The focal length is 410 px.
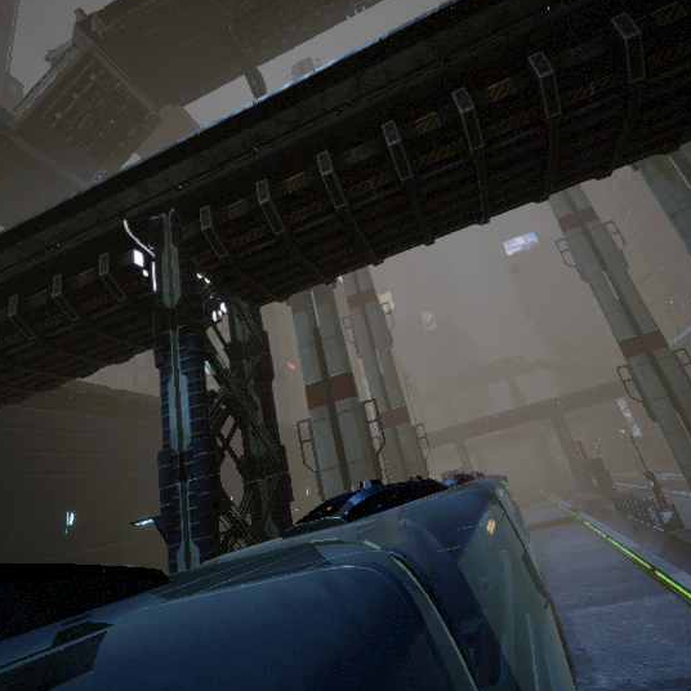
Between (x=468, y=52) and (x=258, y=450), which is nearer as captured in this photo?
(x=468, y=52)

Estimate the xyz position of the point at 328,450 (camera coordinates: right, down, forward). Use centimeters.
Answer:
(-67, 426, 1695)

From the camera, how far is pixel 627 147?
7.77 metres

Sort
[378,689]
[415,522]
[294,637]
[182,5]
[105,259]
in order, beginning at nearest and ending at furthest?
[378,689]
[294,637]
[105,259]
[415,522]
[182,5]

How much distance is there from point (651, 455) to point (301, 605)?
7955cm

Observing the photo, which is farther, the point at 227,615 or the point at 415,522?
the point at 415,522

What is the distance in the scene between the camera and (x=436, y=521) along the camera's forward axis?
9719mm

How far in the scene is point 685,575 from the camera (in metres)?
15.7

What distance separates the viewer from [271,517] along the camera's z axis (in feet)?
31.0

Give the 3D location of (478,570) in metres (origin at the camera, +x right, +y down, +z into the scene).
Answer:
(2.09, 3.49, 6.40)

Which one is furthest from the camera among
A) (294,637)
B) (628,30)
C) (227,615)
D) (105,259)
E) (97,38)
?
(97,38)

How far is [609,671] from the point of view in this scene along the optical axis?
39.6 feet

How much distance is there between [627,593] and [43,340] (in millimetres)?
23466

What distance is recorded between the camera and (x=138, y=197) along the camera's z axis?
30.0ft

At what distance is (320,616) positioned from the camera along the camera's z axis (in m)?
2.17

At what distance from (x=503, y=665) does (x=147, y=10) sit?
28.0 metres

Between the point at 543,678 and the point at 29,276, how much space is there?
13.6m

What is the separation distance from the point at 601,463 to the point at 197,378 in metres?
47.3

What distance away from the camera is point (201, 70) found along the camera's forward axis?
2337 cm

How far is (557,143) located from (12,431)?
2129cm

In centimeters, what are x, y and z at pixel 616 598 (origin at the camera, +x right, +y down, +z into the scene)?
(1162, 1080, 1735)

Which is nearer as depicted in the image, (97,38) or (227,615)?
(227,615)

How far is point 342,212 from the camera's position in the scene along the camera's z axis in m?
7.94
